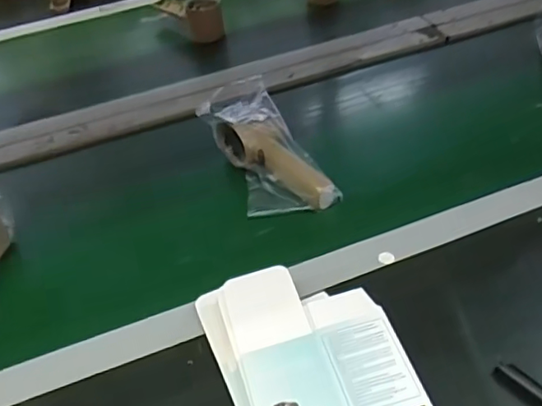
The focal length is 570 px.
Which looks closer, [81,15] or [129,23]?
[81,15]

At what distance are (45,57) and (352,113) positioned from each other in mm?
675

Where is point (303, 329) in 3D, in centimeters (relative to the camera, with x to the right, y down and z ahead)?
(2.4, 9.7, 44.0)

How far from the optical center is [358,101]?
748 mm

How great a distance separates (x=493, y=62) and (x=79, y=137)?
55.6cm

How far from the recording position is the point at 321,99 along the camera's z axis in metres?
0.753

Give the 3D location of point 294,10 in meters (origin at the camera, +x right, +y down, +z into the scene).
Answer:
(0.050, -0.409, 1.225)

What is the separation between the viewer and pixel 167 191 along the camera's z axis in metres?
0.880

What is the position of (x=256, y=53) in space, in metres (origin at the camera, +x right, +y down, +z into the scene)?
(-0.033, -0.326, 1.258)

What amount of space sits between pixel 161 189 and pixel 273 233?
32.2cm

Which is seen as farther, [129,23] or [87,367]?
[129,23]

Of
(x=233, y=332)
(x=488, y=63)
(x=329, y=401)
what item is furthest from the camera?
(x=488, y=63)

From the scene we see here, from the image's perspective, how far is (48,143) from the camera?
2.378ft

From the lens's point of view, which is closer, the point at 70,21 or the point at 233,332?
the point at 233,332

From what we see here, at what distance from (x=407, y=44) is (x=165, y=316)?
0.553 m

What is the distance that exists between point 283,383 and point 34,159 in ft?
1.517

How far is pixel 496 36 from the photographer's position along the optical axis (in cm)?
83.4

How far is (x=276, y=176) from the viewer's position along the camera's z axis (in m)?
0.622

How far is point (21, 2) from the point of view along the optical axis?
118.5 centimetres

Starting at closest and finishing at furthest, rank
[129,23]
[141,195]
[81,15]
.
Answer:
1. [141,195]
2. [81,15]
3. [129,23]

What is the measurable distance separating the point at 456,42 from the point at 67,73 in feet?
2.408

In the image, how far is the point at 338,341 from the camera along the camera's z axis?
0.430 m

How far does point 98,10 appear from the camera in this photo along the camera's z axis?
103.3 centimetres
